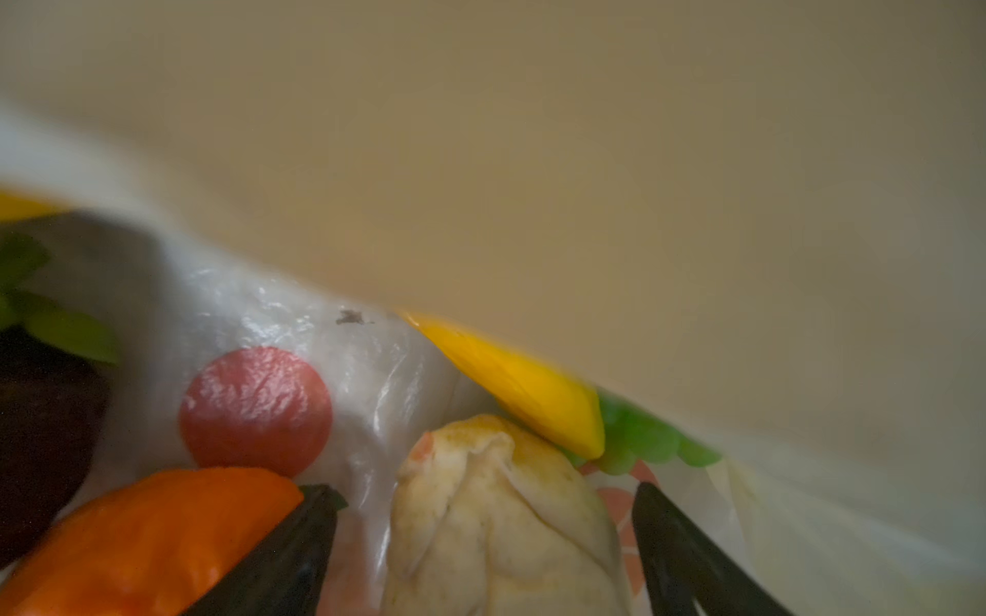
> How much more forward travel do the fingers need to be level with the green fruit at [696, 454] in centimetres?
2.6 cm
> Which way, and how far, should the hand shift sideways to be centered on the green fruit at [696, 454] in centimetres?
7.4 cm right
